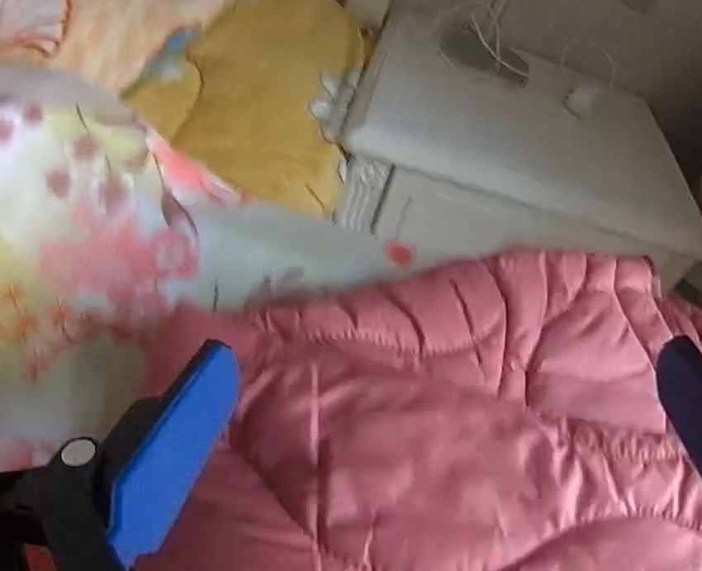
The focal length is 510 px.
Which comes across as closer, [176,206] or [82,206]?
[82,206]

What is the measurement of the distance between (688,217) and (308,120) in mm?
541

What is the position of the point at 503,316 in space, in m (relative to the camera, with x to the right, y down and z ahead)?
(0.064, 0.014, 0.208)

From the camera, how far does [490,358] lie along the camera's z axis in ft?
0.643

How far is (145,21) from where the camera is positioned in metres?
0.506

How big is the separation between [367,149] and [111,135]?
37.4cm

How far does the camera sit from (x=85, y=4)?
0.463 metres

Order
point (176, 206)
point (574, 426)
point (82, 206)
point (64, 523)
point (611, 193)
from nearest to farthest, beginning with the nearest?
1. point (64, 523)
2. point (574, 426)
3. point (82, 206)
4. point (176, 206)
5. point (611, 193)

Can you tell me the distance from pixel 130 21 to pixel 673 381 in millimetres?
609

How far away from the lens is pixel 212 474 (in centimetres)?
13.8

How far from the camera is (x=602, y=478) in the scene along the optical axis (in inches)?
5.92

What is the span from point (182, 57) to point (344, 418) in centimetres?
56.0

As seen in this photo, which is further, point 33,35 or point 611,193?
point 611,193

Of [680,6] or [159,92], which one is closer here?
[159,92]

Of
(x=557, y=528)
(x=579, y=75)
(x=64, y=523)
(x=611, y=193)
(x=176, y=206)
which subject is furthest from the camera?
(x=579, y=75)

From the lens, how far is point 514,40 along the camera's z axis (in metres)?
0.782

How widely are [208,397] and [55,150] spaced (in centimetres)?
16.7

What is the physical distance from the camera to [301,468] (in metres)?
0.136

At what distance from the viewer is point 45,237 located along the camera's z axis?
0.632ft

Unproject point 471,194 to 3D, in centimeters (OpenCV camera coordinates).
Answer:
(14.2, -10.7, 58.7)

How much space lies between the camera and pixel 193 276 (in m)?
0.224

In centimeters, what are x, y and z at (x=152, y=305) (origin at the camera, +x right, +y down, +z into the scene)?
(-8.6, 1.1, 20.9)

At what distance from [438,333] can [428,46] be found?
25.77 inches
